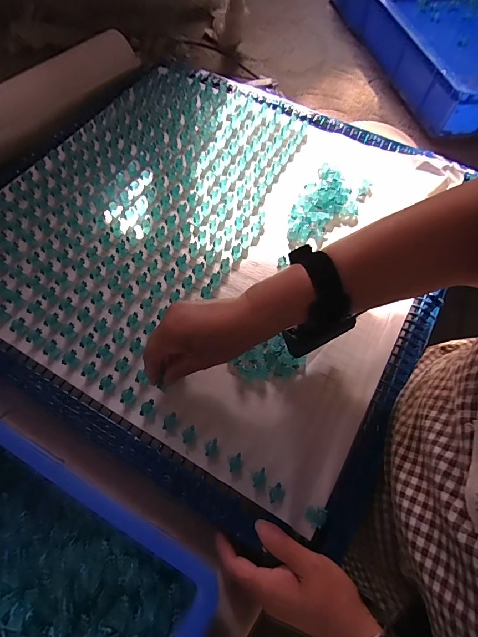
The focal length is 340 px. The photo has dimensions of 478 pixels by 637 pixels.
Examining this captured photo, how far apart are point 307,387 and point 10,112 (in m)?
0.610

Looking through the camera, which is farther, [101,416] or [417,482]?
[101,416]

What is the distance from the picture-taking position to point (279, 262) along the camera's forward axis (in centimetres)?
45.0

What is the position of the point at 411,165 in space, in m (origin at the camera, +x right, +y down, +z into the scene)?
(0.254, -0.219, 0.560)

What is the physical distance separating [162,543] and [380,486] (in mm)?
218

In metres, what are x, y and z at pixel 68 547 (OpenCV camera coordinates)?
(-0.163, 0.219, 0.292)

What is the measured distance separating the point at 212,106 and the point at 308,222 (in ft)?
0.956

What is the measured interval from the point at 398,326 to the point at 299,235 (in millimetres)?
175

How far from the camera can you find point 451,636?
185 mm

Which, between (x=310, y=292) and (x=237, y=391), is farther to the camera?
(x=237, y=391)

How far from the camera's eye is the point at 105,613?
267 millimetres

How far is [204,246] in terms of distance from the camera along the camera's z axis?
0.477 m

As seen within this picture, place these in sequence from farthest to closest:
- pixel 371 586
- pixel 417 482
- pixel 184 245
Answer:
pixel 184 245, pixel 371 586, pixel 417 482

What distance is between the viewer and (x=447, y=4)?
1.029 meters

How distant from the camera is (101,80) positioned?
24.08 inches

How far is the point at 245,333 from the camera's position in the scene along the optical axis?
0.301 metres

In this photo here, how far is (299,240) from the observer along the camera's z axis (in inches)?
19.05

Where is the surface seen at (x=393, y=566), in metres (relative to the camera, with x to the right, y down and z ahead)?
(0.147, 0.243, 0.312)

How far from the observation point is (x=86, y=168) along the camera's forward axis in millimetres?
523

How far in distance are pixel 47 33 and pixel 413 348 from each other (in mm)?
972

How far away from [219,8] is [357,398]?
3.253ft

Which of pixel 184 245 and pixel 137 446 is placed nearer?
pixel 137 446

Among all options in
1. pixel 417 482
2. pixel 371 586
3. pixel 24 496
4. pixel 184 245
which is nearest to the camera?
pixel 417 482
